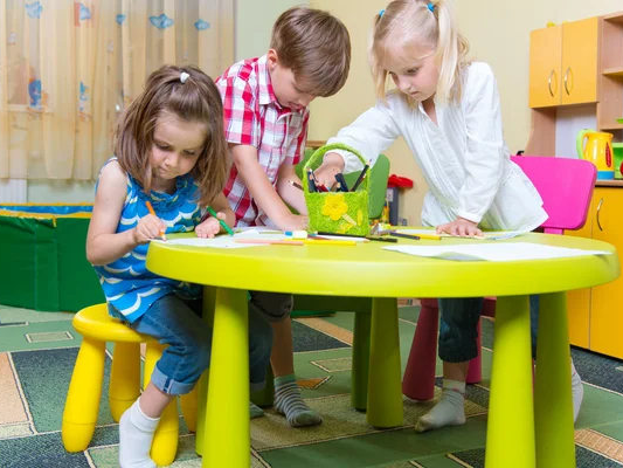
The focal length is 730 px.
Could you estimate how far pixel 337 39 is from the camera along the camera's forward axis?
1451mm

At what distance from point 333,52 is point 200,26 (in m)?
2.91

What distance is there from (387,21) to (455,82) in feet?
0.58

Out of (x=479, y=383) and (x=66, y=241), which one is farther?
(x=66, y=241)

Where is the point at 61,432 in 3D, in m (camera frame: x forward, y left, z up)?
(1.57, 0.53, -0.42)

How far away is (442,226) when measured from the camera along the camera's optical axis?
1412mm

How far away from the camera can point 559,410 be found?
1181mm

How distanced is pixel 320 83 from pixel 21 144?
2.71m

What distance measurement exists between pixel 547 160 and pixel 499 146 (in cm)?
33

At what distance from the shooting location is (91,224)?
1.34m

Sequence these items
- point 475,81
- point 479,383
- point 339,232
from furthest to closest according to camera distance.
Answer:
point 479,383 > point 475,81 > point 339,232

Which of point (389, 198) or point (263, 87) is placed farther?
point (389, 198)

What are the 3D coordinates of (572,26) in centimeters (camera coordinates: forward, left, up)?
(257, -92, 73)

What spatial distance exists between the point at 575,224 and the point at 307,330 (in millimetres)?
1318

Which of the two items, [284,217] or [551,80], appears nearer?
[284,217]

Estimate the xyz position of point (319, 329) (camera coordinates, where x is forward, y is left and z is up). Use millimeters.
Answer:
(2762, -31, -359)

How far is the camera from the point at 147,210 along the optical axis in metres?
1.37

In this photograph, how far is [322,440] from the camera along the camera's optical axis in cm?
156

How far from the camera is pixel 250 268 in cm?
88

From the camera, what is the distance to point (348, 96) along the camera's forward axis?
411 centimetres

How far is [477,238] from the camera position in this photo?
4.16 ft

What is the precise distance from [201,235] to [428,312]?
0.75m

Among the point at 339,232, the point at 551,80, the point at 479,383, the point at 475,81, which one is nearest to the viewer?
the point at 339,232
